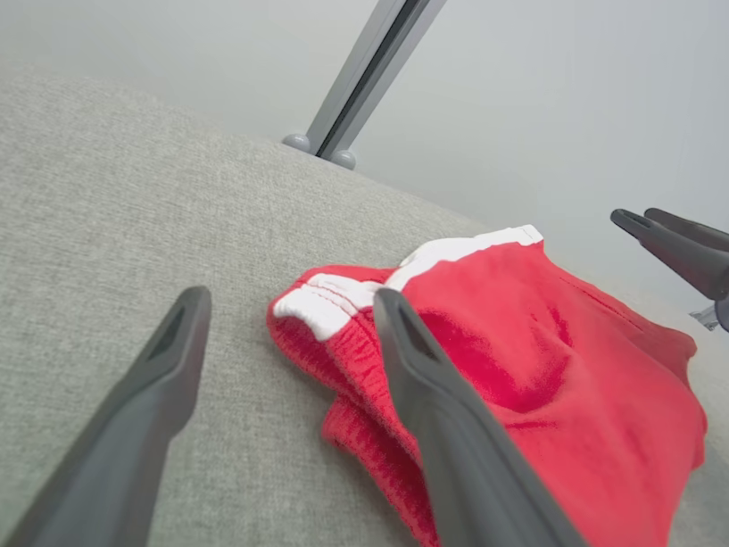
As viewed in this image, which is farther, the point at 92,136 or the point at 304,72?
the point at 304,72

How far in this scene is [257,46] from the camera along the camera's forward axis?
0.50 m

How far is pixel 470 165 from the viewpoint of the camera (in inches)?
27.82

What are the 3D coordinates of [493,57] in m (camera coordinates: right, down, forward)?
(0.167, -0.282, 0.584)

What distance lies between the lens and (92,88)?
223 mm

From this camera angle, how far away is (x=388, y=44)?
554 millimetres

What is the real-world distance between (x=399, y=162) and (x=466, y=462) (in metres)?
0.65

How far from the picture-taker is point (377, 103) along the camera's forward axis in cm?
60.5

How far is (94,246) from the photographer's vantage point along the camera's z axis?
15.0 centimetres

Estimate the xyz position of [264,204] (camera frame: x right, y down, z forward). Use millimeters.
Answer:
(-53, -37, 227)

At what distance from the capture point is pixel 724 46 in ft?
2.09

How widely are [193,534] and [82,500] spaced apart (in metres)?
0.07

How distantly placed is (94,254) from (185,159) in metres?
0.09

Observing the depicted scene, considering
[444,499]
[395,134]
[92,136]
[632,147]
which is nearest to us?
[444,499]

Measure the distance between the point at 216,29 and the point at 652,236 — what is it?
1.552ft

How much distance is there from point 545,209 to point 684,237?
0.51m

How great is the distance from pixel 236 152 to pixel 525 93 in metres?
0.52

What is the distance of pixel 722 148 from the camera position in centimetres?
77.5

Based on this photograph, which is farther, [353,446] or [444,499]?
[353,446]

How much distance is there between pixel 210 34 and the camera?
480 mm

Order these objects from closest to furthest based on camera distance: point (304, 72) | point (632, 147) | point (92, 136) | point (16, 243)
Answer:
point (16, 243), point (92, 136), point (304, 72), point (632, 147)

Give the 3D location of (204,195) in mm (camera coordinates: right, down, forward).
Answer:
(-78, -38, 206)

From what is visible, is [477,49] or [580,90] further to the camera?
[580,90]
